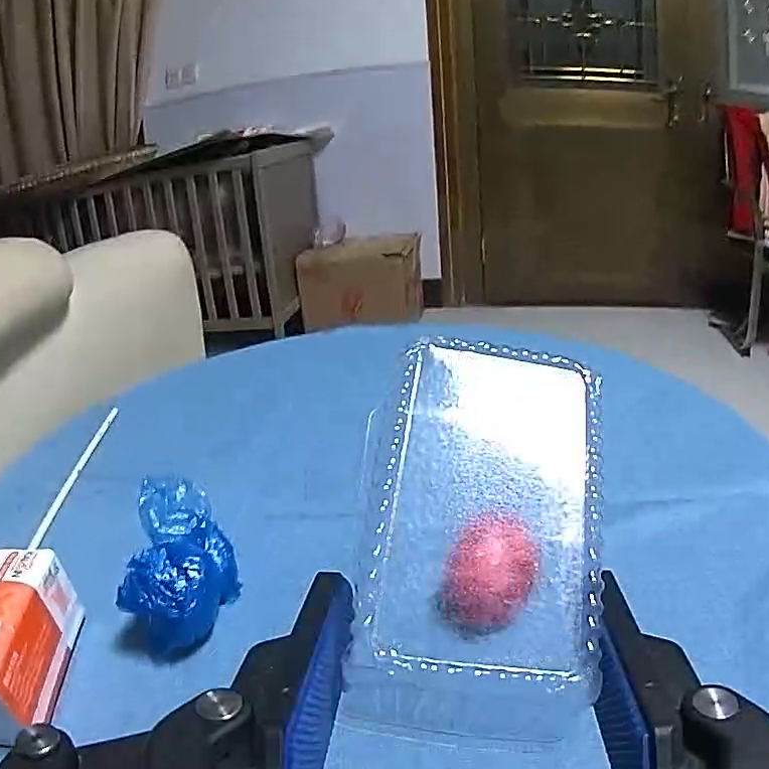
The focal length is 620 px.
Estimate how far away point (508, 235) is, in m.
2.73
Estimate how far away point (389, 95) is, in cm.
240.2
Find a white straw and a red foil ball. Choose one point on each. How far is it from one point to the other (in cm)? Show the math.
White straw: at (63, 492), depth ≈ 55.7 cm
Red foil ball: at (492, 570), depth ≈ 10.2 cm
Offset across the image ≈ 42.4 cm
Depth offset = 55.7 − 10.2 = 45.5 cm
Total distance = √(offset across the image² + depth offset²) = √(42.4² + 45.5²) = 62.2 cm
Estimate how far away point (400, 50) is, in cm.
229.8
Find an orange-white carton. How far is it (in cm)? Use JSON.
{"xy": [2, 645], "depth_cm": 28.8}
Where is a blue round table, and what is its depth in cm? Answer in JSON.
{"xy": [712, 545], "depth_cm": 45.8}
